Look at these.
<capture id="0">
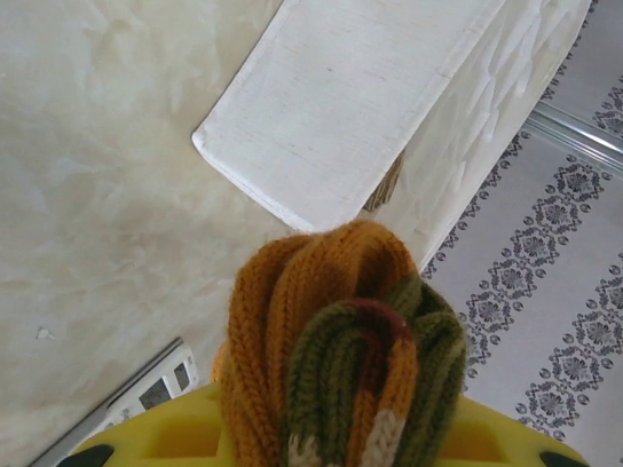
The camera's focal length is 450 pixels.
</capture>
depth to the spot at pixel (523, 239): 677mm
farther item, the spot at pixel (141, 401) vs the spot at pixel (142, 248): the spot at pixel (141, 401)
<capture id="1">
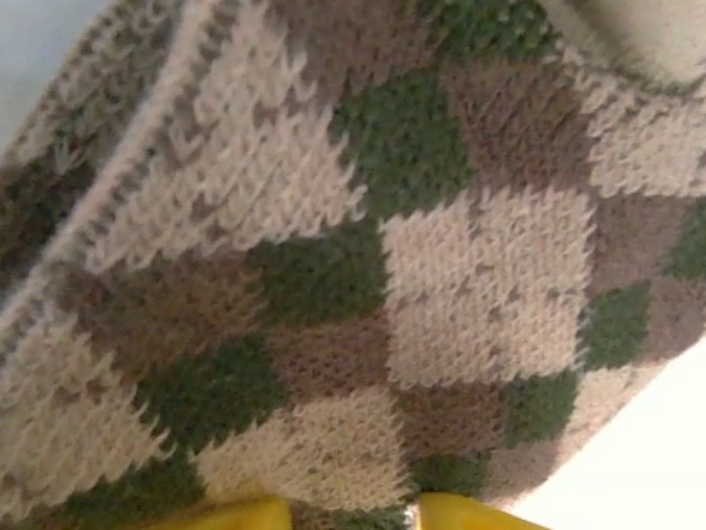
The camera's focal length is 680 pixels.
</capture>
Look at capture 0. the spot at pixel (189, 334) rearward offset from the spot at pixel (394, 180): 118mm
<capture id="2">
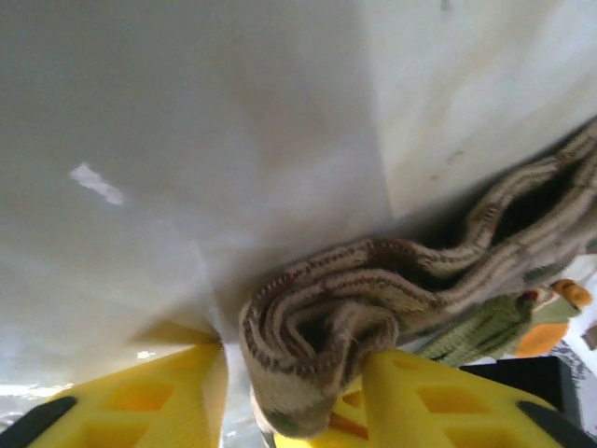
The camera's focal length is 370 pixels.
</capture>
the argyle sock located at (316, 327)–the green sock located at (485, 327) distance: 154mm
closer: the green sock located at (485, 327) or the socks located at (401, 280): the socks
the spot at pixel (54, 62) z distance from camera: 32mm
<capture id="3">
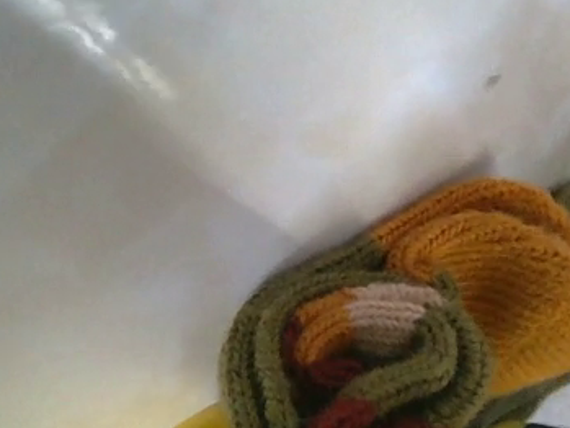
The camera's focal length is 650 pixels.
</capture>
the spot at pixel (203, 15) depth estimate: 57mm
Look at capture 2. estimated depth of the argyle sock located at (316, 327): 83mm
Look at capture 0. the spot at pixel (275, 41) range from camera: 253mm
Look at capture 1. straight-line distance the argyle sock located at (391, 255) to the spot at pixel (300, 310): 11mm
